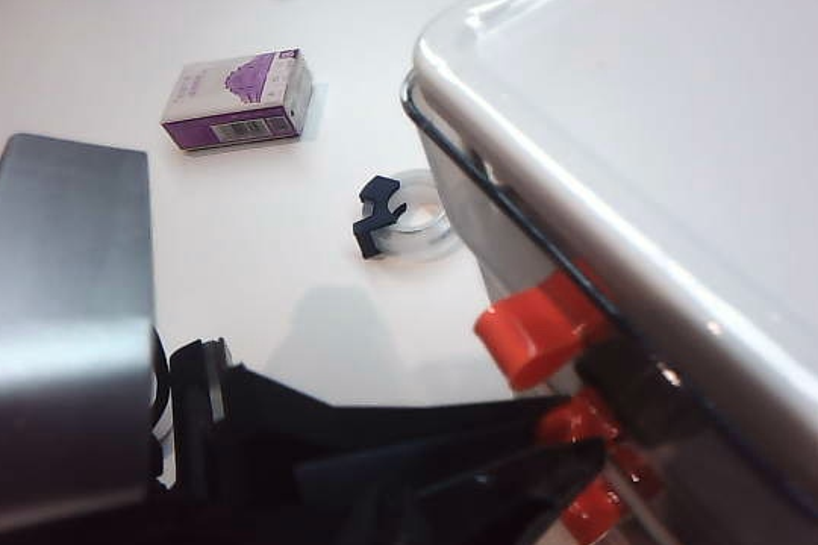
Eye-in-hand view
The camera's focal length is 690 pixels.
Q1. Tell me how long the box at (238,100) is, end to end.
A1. 83 millimeters

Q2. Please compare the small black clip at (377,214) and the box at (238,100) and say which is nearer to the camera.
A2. the small black clip

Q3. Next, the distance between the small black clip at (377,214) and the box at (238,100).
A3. 126 millimeters

